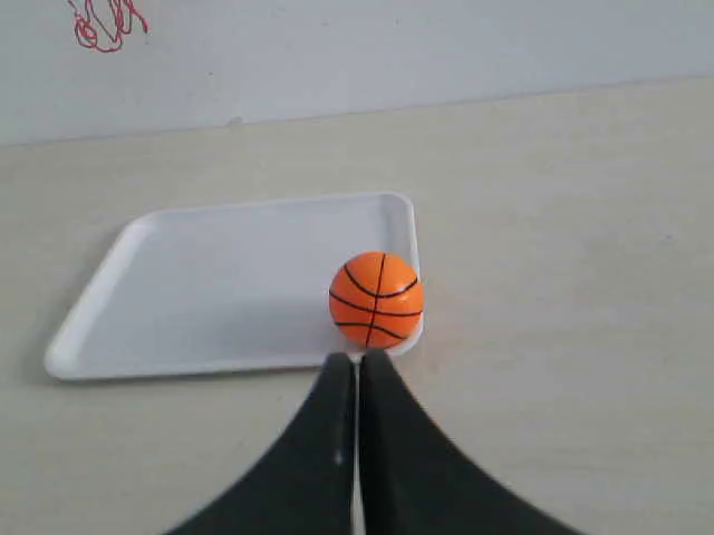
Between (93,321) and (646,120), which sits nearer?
(93,321)

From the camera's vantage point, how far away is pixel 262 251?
0.464 metres

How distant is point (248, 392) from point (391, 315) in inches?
4.04

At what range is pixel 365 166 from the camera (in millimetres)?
566

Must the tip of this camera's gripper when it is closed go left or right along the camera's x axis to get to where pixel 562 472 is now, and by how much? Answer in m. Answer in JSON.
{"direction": "right", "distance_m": 0.102}

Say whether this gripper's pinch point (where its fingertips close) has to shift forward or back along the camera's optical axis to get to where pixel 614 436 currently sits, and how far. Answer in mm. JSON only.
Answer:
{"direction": "forward", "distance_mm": 170}

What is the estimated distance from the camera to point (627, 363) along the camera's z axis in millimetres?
326

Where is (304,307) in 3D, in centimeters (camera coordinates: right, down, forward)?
(-3.8, 4.5, 40.0)

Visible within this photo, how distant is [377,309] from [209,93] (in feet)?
1.512

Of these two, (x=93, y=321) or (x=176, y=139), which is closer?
(x=93, y=321)

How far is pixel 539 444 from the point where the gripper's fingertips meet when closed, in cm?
20.9

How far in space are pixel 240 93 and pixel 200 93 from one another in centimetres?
4.9

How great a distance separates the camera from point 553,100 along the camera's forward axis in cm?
63.8

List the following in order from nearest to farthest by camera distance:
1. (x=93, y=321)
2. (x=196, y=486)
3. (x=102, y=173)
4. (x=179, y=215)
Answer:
(x=196, y=486), (x=93, y=321), (x=179, y=215), (x=102, y=173)

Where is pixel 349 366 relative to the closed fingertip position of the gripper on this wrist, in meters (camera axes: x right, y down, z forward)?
(-0.003, -0.010, -0.012)

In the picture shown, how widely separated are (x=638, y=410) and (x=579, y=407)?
30 millimetres

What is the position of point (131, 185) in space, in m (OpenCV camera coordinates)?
(-0.242, -0.064, 0.595)

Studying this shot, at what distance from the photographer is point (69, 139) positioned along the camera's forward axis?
723 millimetres

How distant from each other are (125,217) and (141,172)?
9.7 centimetres

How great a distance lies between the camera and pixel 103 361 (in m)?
0.383

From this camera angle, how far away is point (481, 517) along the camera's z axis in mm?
61

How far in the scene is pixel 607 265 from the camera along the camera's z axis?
1.301ft

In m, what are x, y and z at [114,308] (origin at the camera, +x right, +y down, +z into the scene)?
(-0.187, 0.049, 0.428)

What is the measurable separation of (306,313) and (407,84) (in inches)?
14.94

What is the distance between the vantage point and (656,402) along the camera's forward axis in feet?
0.994

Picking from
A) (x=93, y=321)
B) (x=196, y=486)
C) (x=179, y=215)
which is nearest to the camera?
(x=196, y=486)

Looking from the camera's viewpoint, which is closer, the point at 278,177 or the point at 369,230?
the point at 369,230
